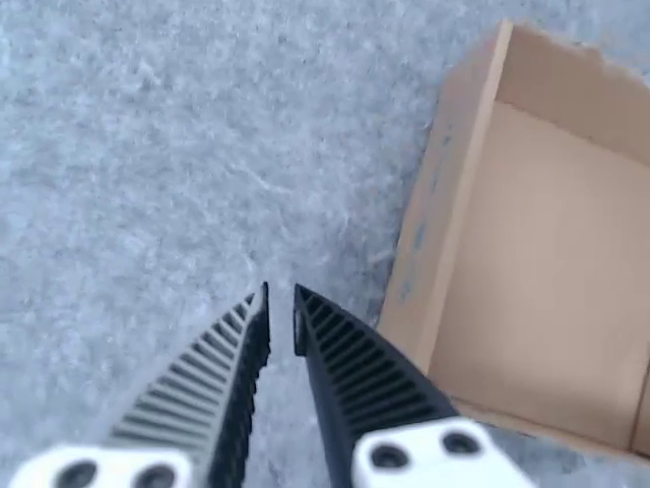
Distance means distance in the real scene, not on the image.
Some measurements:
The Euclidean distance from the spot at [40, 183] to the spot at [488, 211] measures 0.202 m.
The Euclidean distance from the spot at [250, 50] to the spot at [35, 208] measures 0.109 m.
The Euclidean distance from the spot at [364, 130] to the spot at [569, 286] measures 0.131 m.
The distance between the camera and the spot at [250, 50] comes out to 0.196 m.
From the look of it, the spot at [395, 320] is 0.181 m from the camera.
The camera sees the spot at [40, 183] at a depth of 0.183 m.
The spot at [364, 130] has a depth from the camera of 0.207 m.
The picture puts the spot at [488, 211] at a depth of 0.231 m.
